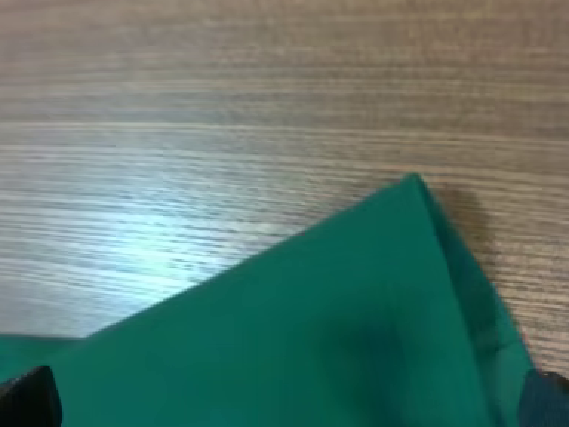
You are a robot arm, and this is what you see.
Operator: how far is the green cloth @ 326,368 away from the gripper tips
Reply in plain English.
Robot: Measured from the fingertips, the green cloth @ 326,368 is 7.9 cm away.
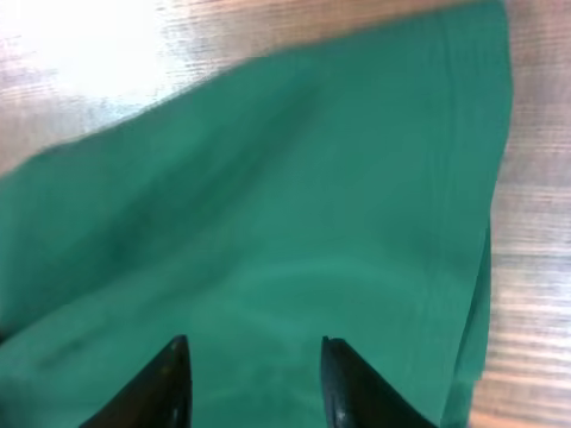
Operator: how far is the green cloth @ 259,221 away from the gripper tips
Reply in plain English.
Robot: Measured from the fingertips, the green cloth @ 259,221 is 11.3 cm away.
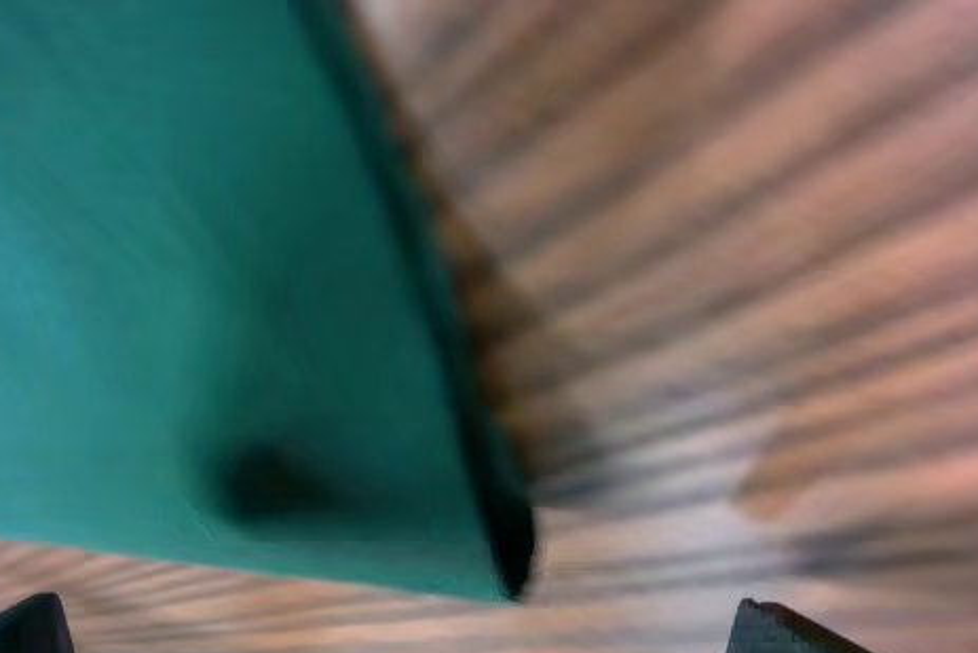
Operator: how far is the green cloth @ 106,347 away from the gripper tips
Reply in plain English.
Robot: Measured from the fingertips, the green cloth @ 106,347 is 6.2 cm away.
